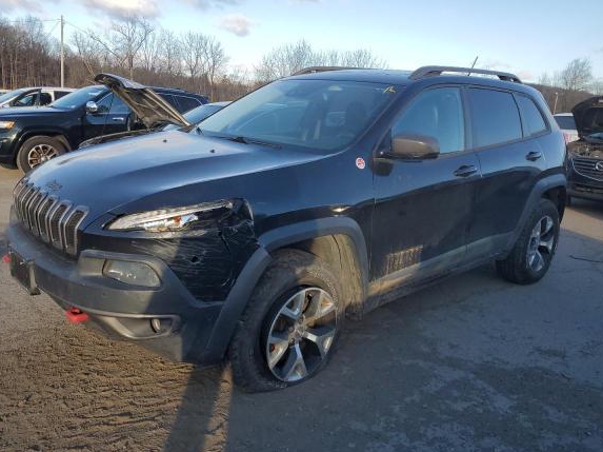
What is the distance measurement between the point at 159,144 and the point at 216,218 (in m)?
1.13

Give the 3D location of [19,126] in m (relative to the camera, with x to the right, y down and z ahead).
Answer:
(-4.76, -1.67, 9.04)

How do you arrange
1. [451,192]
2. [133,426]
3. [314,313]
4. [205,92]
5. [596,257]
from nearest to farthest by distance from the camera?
[133,426], [314,313], [451,192], [596,257], [205,92]

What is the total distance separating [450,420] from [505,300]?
2237mm

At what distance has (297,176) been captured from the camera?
9.71ft

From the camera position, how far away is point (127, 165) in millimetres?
2918

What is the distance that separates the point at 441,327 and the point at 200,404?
2.07 m

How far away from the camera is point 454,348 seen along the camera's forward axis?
382cm

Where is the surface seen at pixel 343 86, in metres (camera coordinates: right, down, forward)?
(0.31, -1.03, 3.96)

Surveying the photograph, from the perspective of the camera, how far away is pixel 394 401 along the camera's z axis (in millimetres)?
3075

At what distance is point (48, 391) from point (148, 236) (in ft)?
3.98

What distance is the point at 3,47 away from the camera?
68.0 metres

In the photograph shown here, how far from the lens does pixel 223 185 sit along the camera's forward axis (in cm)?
268

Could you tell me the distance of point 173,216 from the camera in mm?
2516

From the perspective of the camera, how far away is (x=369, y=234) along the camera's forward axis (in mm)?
3311

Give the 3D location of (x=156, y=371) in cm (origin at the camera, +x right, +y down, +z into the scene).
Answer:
(-88, 88, 324)

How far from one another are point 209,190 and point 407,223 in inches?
58.9

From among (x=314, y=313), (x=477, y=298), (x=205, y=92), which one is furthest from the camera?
(x=205, y=92)

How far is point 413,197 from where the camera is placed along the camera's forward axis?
355 cm

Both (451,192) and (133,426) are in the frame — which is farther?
(451,192)

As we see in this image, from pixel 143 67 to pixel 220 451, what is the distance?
39.0 meters

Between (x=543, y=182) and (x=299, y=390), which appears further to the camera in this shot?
(x=543, y=182)

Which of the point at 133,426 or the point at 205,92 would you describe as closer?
the point at 133,426
